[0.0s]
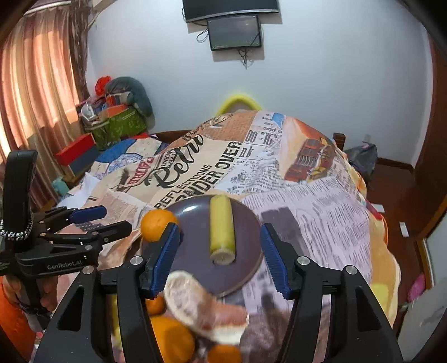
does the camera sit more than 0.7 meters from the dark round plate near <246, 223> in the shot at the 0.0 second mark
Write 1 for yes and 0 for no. 0
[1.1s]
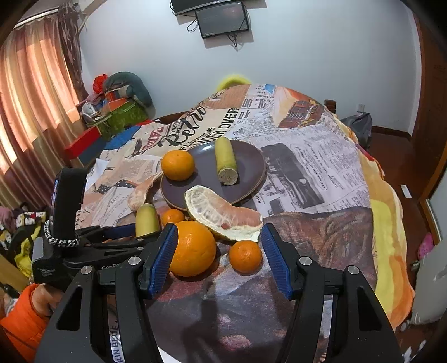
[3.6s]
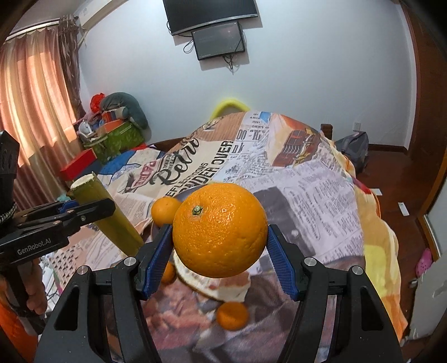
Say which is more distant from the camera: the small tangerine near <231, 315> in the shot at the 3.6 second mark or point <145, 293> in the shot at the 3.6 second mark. the small tangerine near <231, 315> in the shot at the 3.6 second mark
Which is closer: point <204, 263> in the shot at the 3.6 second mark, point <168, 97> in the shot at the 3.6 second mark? point <204, 263> in the shot at the 3.6 second mark
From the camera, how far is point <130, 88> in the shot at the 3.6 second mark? approx. 1.43 meters
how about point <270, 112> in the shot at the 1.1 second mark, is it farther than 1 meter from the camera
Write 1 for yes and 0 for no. 0
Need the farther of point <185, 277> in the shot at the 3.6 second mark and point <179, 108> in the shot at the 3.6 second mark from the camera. point <179, 108> in the shot at the 3.6 second mark
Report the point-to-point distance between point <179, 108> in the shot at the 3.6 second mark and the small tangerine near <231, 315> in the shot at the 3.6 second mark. approx. 1.67 meters
